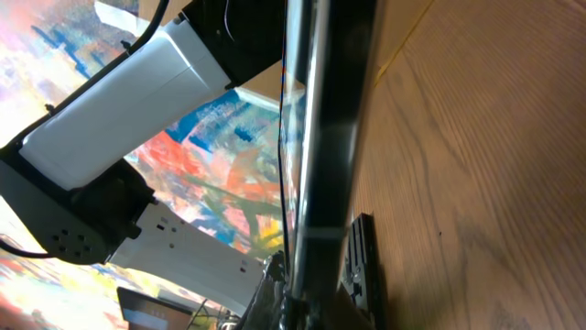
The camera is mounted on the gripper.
Next, the distance between the spot at pixel (76,255) and the spot at pixel (21,57). Answer in centimeters. -> 93.0 cm
The spot at pixel (402,207) nearer to the lens than the spot at pixel (406,21)? (Y/N) -> Y
How far back from the lens is the spot at pixel (532,248)? Answer in centimeters. -> 26.5 cm
Work out how far the spot at pixel (134,240) is from the camera's viewpoint. Answer in centimeters. -> 28.8 cm
